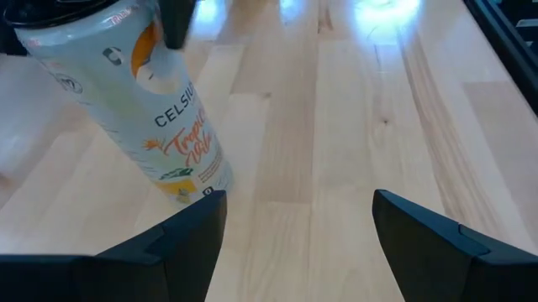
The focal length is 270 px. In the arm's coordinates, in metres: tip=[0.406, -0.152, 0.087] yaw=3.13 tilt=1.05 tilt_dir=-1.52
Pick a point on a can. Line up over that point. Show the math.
Can: pixel (103, 54)
Spot straight below the gripper: (302, 272)
Gap right in the picture ≈ -0.075 m
Gap up in the picture ≈ 0.046 m
Picture right, in the arm's axes = (cos(yaw), sin(yaw)) = (cos(3.13), sin(3.13)) = (-1.000, 0.012)
Picture up, in the arm's axes = (-sin(yaw), cos(yaw)) = (-0.012, -1.000)
Move = gap right × picture right + gap up × picture up = -0.075 × (-1.000, 0.012) + 0.046 × (-0.012, -1.000) = (0.074, -0.047) m
Target = tip + move = (0.406, -0.152) + (0.074, -0.047) = (0.480, -0.199) m
Length of the move = √(0.074² + (-0.047)²) = 0.088 m
Lined up to begin with (within 0.02 m)? 0.088 ≥ 0.02, so no
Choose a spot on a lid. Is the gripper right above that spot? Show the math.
Lid: pixel (29, 13)
Spot straight below the gripper: (302, 272)
Gap right in the picture ≈ -0.099 m
Gap up in the picture ≈ 0.053 m
Picture right, in the arm's axes = (cos(yaw), sin(yaw)) = (cos(3.13), sin(3.13)) = (-1.000, 0.012)
Picture up, in the arm's axes = (-sin(yaw), cos(yaw)) = (-0.012, -1.000)
Move = gap right × picture right + gap up × picture up = -0.099 × (-1.000, 0.012) + 0.053 × (-0.012, -1.000) = (0.098, -0.054) m
Target = tip + move = (0.406, -0.152) + (0.098, -0.054) = (0.504, -0.206) m
Length of the move = √(0.098² + (-0.054)²) = 0.112 m
Lined up (within 0.02 m)? 0.112 ≥ 0.02, so no
